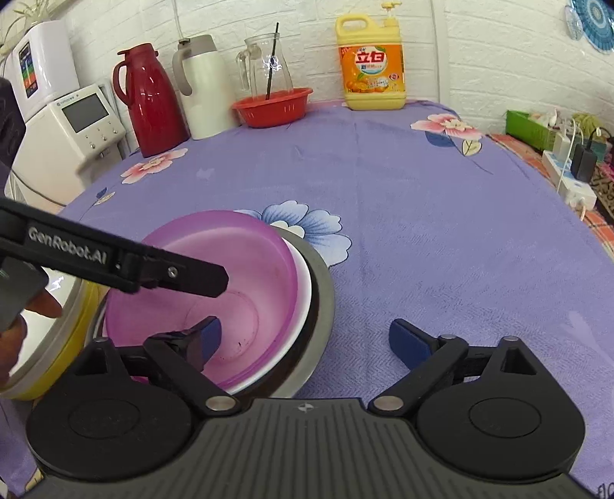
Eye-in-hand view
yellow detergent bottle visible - True
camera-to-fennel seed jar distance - No fennel seed jar in view
